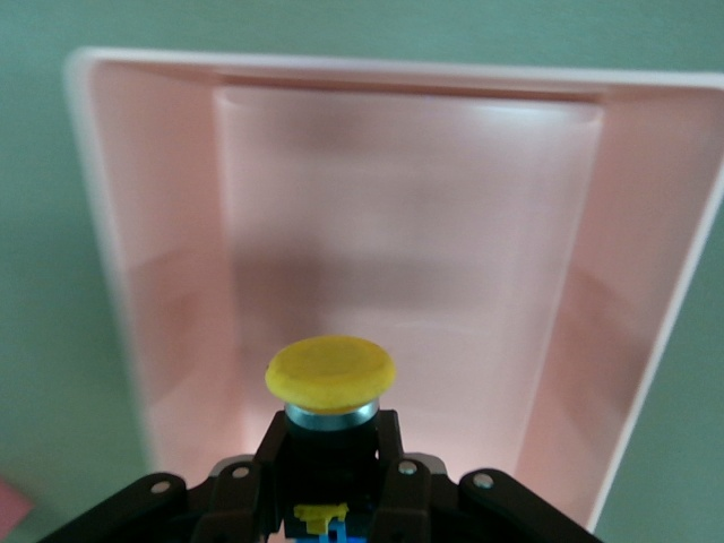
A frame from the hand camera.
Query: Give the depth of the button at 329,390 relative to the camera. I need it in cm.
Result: roughly 13.2 cm
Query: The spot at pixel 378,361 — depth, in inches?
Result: roughly 5.7 in
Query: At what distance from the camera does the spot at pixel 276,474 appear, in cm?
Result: roughly 12.6 cm
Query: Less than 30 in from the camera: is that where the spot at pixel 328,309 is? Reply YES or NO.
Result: YES
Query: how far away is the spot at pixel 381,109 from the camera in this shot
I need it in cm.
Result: roughly 24.8 cm
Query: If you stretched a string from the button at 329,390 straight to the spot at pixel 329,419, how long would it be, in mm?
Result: roughly 9 mm
